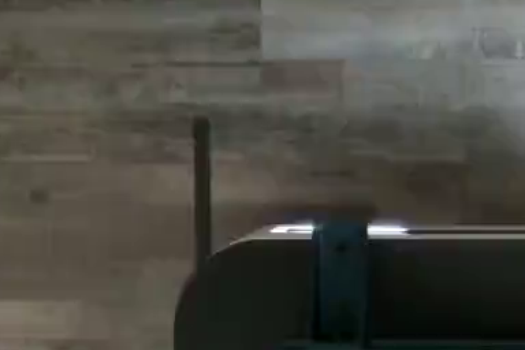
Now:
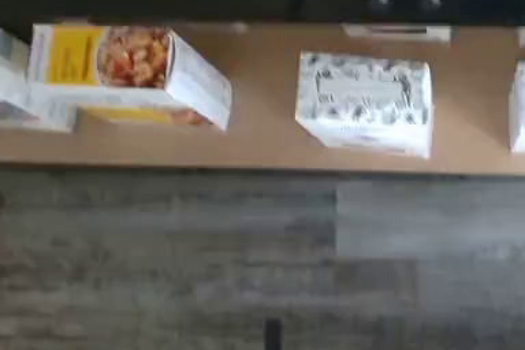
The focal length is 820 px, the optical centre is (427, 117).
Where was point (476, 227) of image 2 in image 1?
[401, 27]
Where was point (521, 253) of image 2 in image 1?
[446, 52]
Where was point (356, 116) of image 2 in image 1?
out of view
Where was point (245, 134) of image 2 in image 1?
out of view
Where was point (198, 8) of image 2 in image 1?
out of view
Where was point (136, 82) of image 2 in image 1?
out of view
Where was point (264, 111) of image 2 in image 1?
out of view
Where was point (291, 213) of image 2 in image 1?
[215, 14]
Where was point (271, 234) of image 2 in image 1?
[195, 34]
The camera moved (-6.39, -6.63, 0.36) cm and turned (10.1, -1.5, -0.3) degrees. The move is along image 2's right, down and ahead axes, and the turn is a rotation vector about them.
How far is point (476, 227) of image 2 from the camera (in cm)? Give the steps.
In image 1: (401, 27)
Lens distortion: small
Corrected for the turn = (401, 27) rotated by (-10.1, 1.5, 0.3) degrees = (423, 172)
Parallax in y = 172 - 227 = -55 px
Pixels from centre = 172 - 117 = 55 px
Depth = (focal length · move down - pixels from centre · move ahead) / parallax = (820 · (-6.63) - 55 · 0.36) / (-55) = (-5436.6 - 19.8) / (-55) = -5456.4 / (-55) = 99.2 cm
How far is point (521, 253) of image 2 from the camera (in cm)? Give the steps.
In image 1: (446, 52)
Lens distortion: small
Corrected for the turn = (446, 52) rotated by (-10.1, 1.5, 0.3) degrees = (468, 197)
Parallax in y = 197 - 253 = -56 px
Pixels from centre = 197 - 117 = 80 px
Depth = (focal length · move down - pixels from centre · move ahead) / parallax = (820 · (-6.63) - 80 · 0.36) / (-56) = (-5436.6 - 28.8) / (-56) = -5465.4 / (-56) = 97.6 cm
